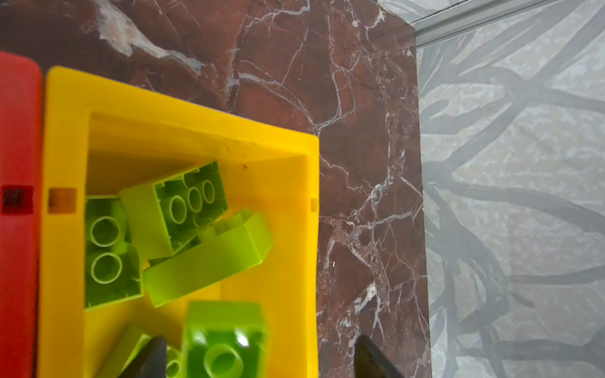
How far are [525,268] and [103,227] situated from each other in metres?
0.544

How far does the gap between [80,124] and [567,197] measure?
0.545 metres

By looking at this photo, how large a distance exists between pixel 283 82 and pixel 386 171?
19.9cm

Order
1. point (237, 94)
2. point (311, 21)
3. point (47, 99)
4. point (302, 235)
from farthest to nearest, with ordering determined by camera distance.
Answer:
point (311, 21) → point (237, 94) → point (302, 235) → point (47, 99)

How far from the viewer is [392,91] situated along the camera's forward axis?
1.343 feet

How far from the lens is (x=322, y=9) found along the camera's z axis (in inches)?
11.57

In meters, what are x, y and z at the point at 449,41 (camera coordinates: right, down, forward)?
(0.227, -0.219, 0.499)

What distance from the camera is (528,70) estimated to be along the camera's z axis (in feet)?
1.471

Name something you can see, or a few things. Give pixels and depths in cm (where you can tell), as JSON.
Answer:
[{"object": "small lime green lego", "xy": [226, 359]}, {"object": "red bin", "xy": [13, 108], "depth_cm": 6.3}]

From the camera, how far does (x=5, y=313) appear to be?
6.1 centimetres

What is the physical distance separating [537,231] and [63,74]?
1.824 ft

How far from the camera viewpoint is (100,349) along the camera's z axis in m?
0.137

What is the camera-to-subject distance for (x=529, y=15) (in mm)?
439

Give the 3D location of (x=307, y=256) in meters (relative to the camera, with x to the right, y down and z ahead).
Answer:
(0.001, 0.033, 0.154)

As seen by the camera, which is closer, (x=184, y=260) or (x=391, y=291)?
(x=184, y=260)

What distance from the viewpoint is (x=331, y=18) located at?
305mm

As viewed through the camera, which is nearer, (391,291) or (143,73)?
(143,73)

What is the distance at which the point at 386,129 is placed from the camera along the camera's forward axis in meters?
0.398
